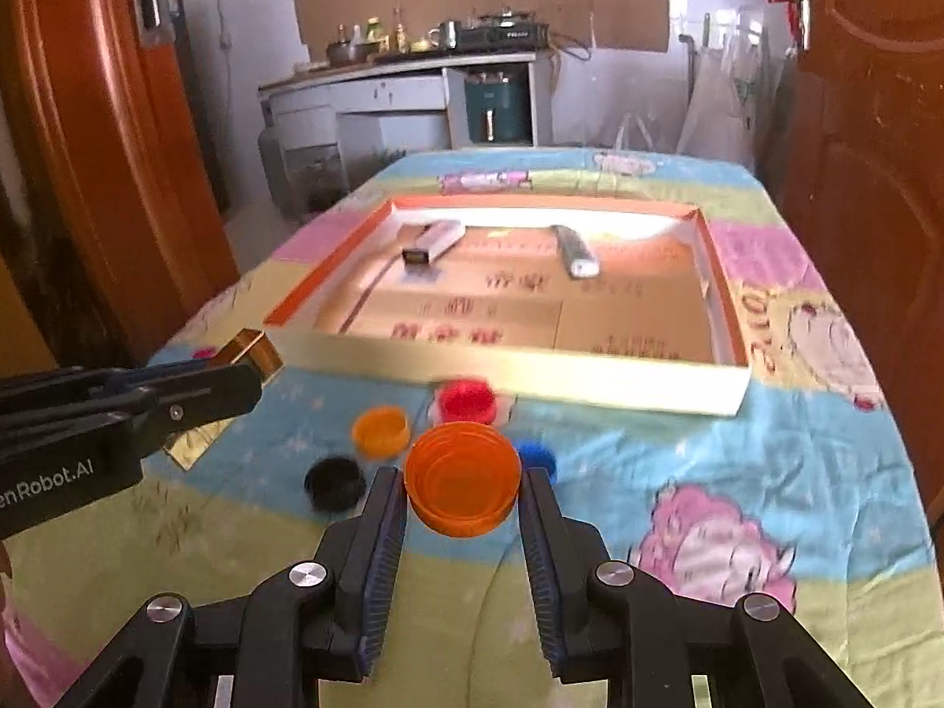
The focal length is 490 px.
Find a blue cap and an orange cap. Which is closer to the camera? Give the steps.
Blue cap: at (542, 454), depth ~ 22.4 cm
Orange cap: at (464, 468), depth ~ 12.0 cm
Depths: 12.0 < 22.4
Closer: orange cap
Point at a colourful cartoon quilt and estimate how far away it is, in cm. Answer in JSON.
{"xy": [791, 497], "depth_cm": 19.2}
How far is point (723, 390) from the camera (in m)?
0.229
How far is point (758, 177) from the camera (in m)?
1.344
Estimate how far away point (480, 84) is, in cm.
166.4
